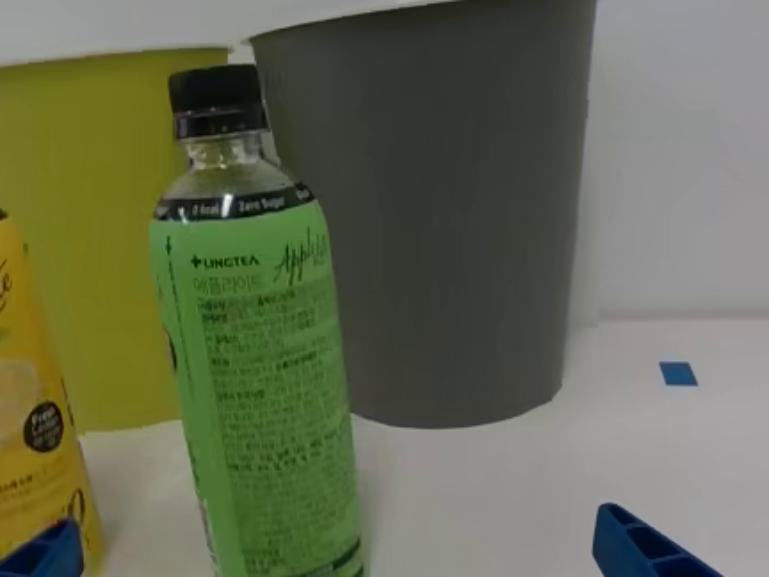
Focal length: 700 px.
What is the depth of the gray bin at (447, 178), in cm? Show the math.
Real size ≈ 22.5 cm
Edge pixels: (423, 5), (465, 424)
Apparent size = √((465 − 423)² + (424 − 5)²) = 421 px
Distance = focal length × real size / apparent size = 700 × 22.5 / 421 = 37.4 cm
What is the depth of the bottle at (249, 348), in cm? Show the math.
Real size ≈ 5.8 cm
Edge pixels: (173, 360), (339, 336)
Apparent size = √((339 − 173)² + (360 − 336)²) = 168 px
Distance = focal length × real size / apparent size = 700 × 5.8 / 168 = 24.2 cm
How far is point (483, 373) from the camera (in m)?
0.40
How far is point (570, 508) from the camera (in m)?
0.33
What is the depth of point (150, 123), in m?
0.40
